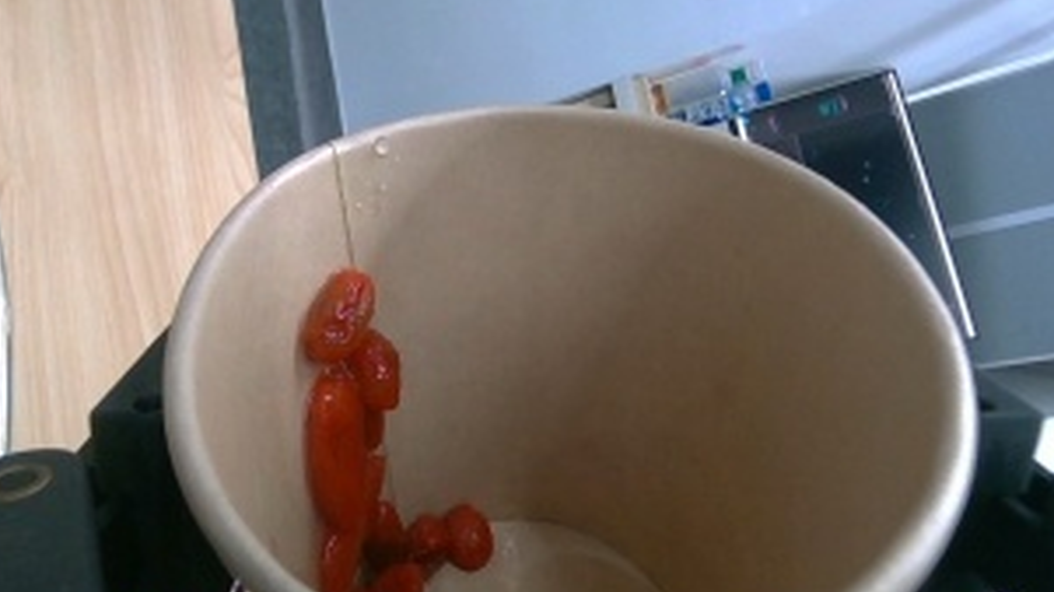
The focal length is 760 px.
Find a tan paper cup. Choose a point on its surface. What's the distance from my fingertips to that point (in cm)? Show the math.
Where the fingertips would meet: pixel (520, 317), depth ≈ 11.2 cm
Tan paper cup: pixel (688, 397), depth ≈ 11.2 cm
Forward = object depth - fingertip depth = 11.2 - 11.2 = 0.0 cm
Right of the fingertips ≈ 2.5 cm
Down from the fingertips ≈ 1.2 cm
Total distance = √(forward² + right² + down²) = √(0.0² + 2.5² + 1.2²) = 2.8 cm
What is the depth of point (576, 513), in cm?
14.4
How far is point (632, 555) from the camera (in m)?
0.14
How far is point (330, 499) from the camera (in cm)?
9.5
